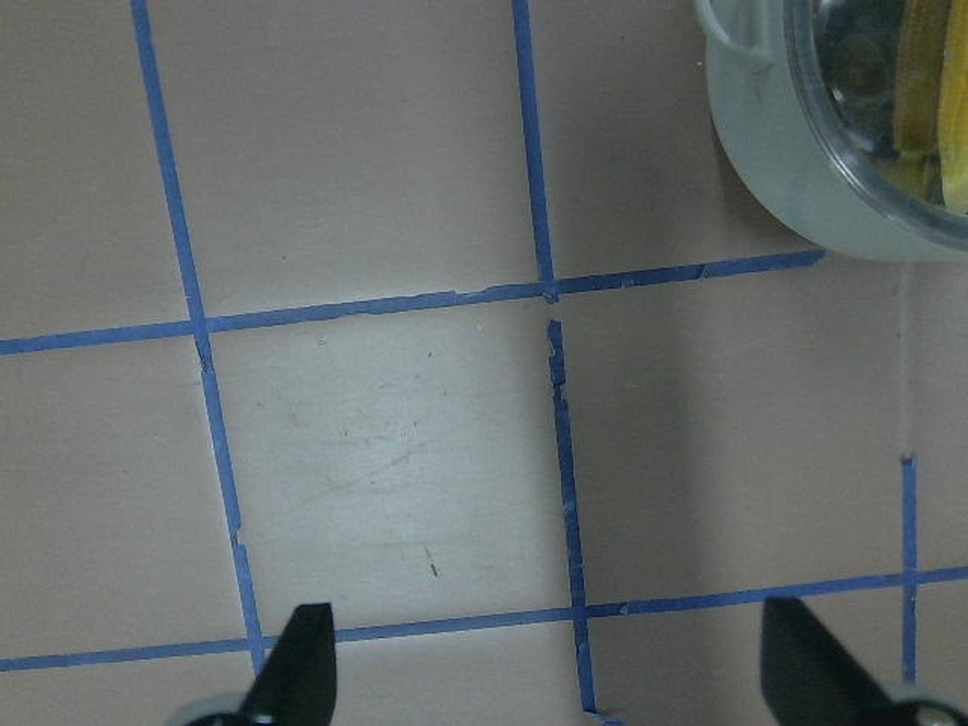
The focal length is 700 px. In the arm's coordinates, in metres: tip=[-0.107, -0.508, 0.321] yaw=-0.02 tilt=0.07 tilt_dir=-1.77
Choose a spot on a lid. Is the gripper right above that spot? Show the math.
Lid: at (879, 67)
Where the gripper would land: (512, 368)
Offset right in the image ≈ 0.210 m
Offset up in the image ≈ 0.183 m
Image right, in the arm's axes = (cos(yaw), sin(yaw)) = (cos(-0.02), sin(-0.02)) = (1.000, -0.020)
Image up, in the arm's axes = (-sin(yaw), cos(yaw)) = (0.020, 1.000)
Move = offset right · image right + offset up · image up = 0.210 · (1.000, -0.020) + 0.183 · (0.020, 1.000) = (0.214, 0.179) m
Goal = tip + move = (-0.107, -0.508) + (0.214, 0.179) = (0.107, -0.329) m
Distance to move = √(0.214² + 0.179²) = 0.279 m
Lined up (within 0.02 m)? 0.279 ≥ 0.02, so no
